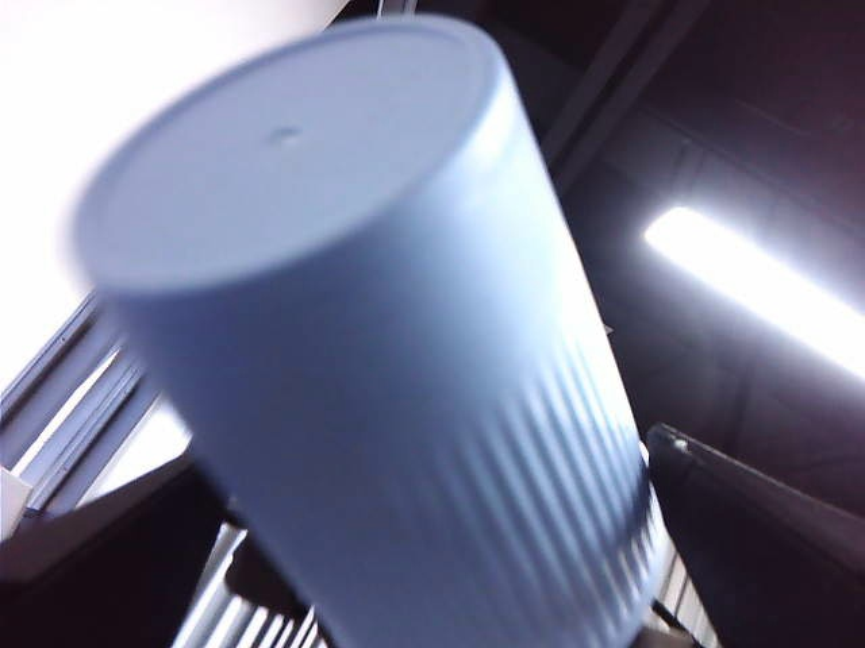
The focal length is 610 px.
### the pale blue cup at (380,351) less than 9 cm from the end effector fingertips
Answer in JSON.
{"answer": true}

